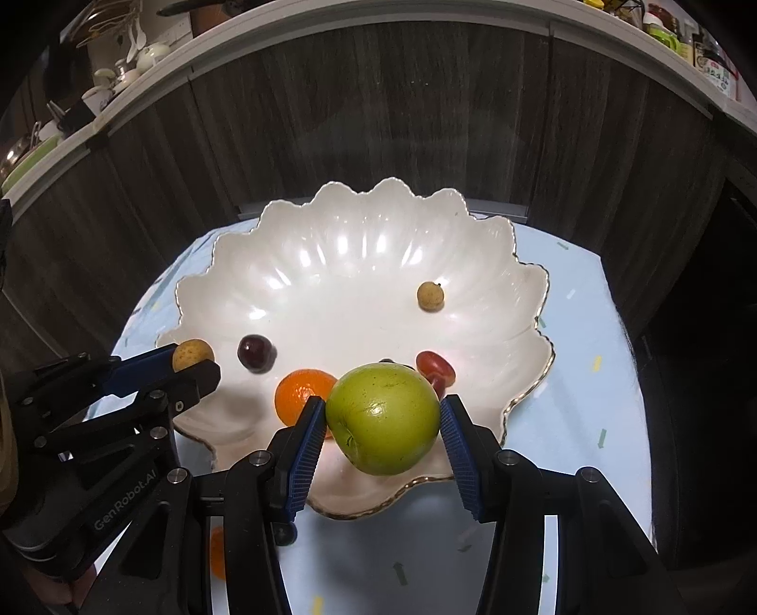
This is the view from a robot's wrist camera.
Query: Suppose the robot is aiming for the small tan fruit at (193, 351) but is positioned above the green apple at (382, 408) by mistake. To fix this, should it move right or left?
Result: left
Query: If the green apple at (382, 408) tows the small tan fruit at (193, 351) behind it, which way is the pair heading in the image, right or left?
Result: right
